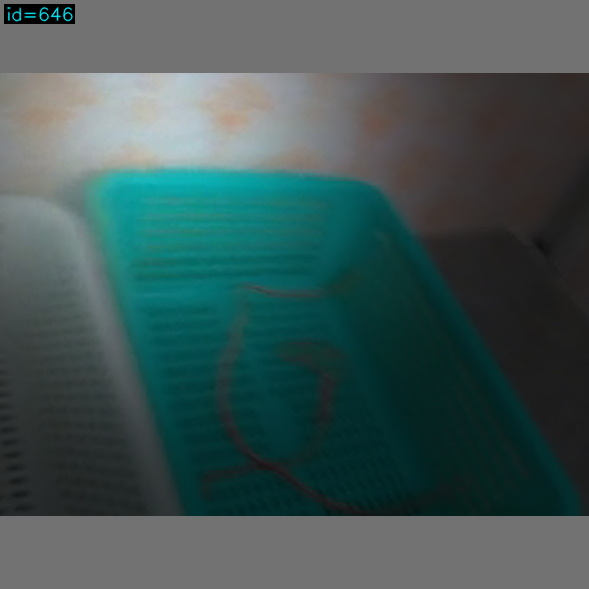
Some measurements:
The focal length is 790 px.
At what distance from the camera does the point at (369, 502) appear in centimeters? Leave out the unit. 58.5
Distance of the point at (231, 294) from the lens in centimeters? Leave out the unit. 68.4
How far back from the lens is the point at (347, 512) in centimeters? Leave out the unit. 57.2
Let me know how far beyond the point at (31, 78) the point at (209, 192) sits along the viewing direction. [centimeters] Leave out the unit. 11.0
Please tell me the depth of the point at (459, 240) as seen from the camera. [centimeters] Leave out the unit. 87.3
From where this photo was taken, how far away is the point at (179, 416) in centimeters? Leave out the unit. 58.4
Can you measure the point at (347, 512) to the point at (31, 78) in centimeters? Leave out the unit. 36.6
